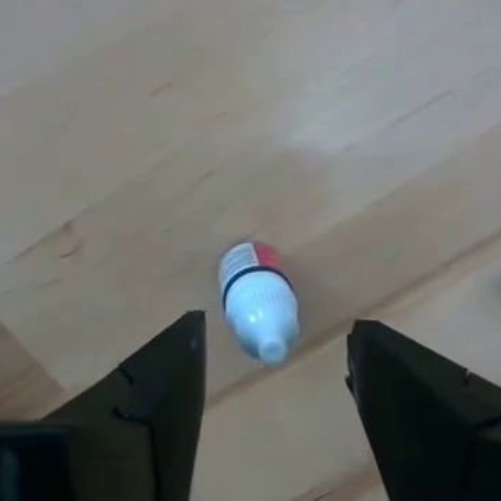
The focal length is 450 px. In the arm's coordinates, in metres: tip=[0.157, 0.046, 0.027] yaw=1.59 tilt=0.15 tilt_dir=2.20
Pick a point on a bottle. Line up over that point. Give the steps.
Bottle: pixel (256, 298)
Going straight down, the gripper lands at: (283, 333)
Error right in the picture ≈ -0.007 m
Error up in the picture ≈ 0.010 m
Picture right, in the arm's axes = (cos(yaw), sin(yaw)) = (cos(1.59), sin(1.59)) = (-0.019, 1.000)
Picture up, in the arm's axes = (-sin(yaw), cos(yaw)) = (-1.000, -0.019)
Move = error right * picture right + error up * picture up = -0.007 * (-0.019, 1.000) + 0.010 * (-1.000, -0.019) = (-0.010, -0.007) m
New position = tip + move = (0.157, 0.046) + (-0.010, -0.007) = (0.147, 0.039) m
Distance to move = sqrt((-0.010)^2 + (-0.007)^2) = 0.012 m
Lined up before the move (within 0.02 m)? 0.012 < 0.02, so yes
